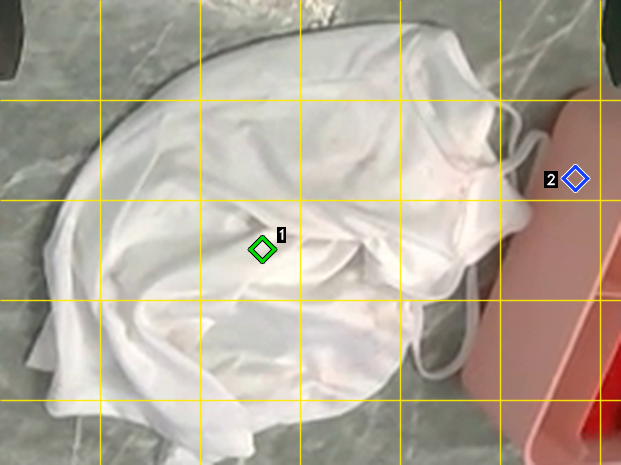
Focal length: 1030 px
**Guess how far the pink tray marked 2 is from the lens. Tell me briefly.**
I'd estimate 60.0 centimeters.

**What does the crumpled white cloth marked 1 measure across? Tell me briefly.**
About 31.3 centimeters, judging by the image.

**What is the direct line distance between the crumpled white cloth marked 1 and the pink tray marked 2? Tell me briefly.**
My estimate is 19.7 centimeters.

